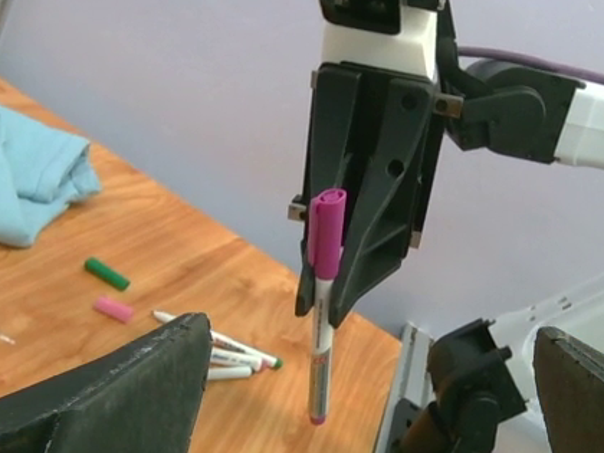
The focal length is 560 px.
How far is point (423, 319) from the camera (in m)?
0.820
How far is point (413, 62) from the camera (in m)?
0.285
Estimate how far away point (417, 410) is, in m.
0.618
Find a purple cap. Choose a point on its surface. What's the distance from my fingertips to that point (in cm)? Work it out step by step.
Where the fingertips would meet: at (370, 335), depth ≈ 14.9 cm
Purple cap: at (327, 209), depth ≈ 23.7 cm
Forward = object depth - fingertip depth = 23.7 - 14.9 = 8.8 cm
Right of the fingertips ≈ -1.8 cm
Down from the fingertips ≈ -4.2 cm
Distance = √(forward² + right² + down²) = √(8.8² + (-1.8)² + (-4.2)²) = 9.9 cm
